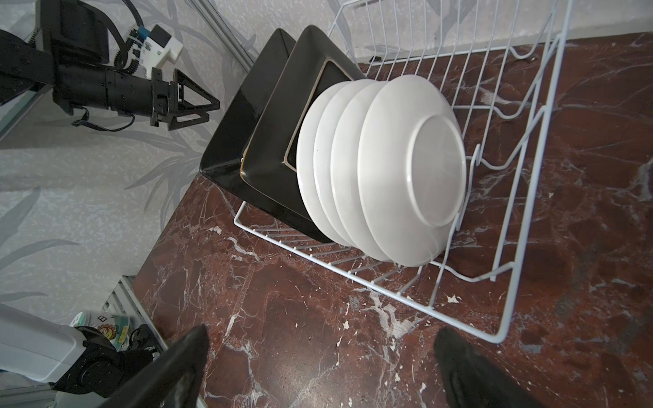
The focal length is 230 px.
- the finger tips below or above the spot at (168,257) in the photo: Below.
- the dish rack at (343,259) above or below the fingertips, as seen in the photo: Above.
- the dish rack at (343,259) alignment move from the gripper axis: 1.7 inches to the right, 5.9 inches down.
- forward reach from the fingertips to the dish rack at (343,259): 9.0 inches.
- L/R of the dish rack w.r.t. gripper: Right.
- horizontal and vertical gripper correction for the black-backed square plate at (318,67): 0.2 inches to the right, 4.0 inches up.
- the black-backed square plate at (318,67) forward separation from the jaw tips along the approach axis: 9.7 inches.
